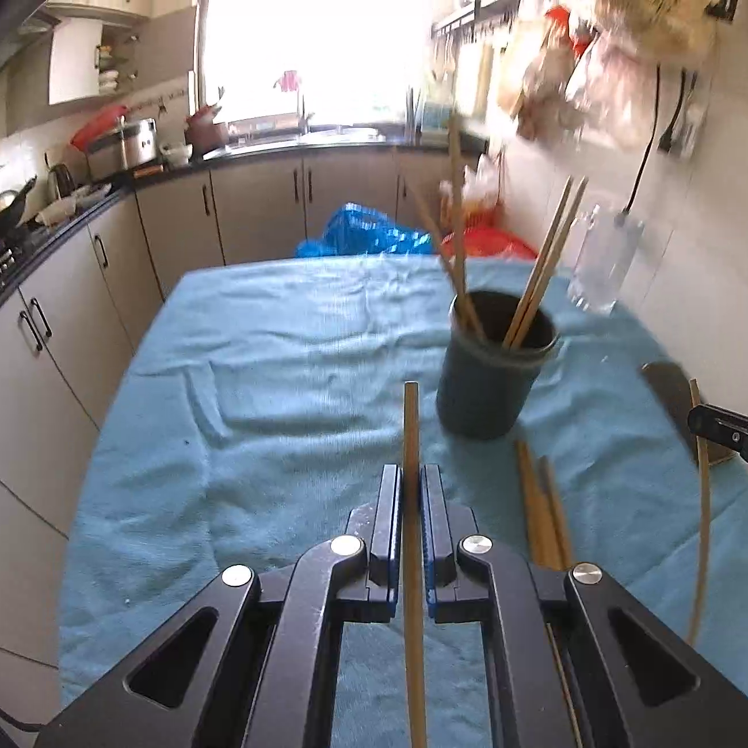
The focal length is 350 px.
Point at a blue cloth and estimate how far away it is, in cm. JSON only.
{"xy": [252, 422], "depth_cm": 28.2}
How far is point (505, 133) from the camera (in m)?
0.995
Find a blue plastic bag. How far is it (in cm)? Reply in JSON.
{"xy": [358, 229], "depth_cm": 80.1}
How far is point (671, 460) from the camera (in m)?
0.291
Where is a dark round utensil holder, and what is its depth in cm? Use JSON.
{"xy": [486, 382], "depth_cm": 24.7}
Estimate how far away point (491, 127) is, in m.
1.082
